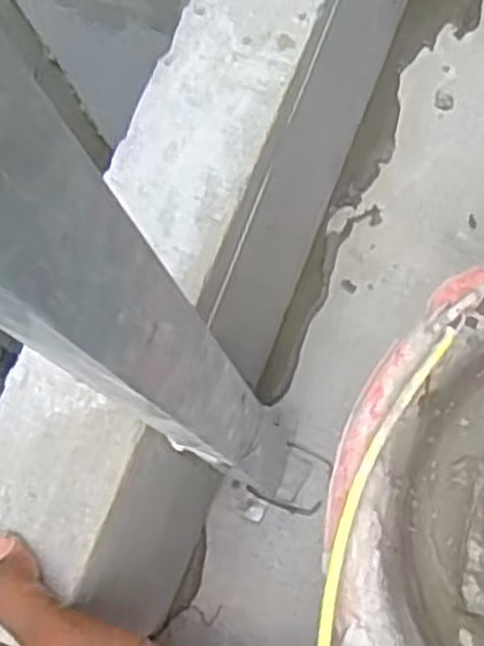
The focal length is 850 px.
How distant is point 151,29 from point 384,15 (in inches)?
38.49

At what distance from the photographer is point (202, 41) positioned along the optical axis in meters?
0.467

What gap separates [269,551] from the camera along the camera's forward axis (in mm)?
588

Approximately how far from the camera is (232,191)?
17.30 inches

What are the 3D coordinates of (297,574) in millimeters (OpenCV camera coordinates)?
(38, 168, 580)

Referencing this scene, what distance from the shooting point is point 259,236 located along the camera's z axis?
625 millimetres

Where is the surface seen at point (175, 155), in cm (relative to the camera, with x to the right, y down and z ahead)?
(-3.4, -8.8, 45.2)

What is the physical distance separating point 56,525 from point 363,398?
0.506 ft

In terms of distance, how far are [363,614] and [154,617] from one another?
0.224 m

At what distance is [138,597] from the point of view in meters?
0.573

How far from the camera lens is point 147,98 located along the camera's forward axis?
0.463 m

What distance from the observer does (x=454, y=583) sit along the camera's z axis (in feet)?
1.472

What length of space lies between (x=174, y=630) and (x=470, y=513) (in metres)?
0.224

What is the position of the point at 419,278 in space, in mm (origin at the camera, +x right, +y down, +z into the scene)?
(132, -33, 623)

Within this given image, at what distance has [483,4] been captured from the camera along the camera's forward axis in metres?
0.673

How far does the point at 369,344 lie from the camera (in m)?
0.614
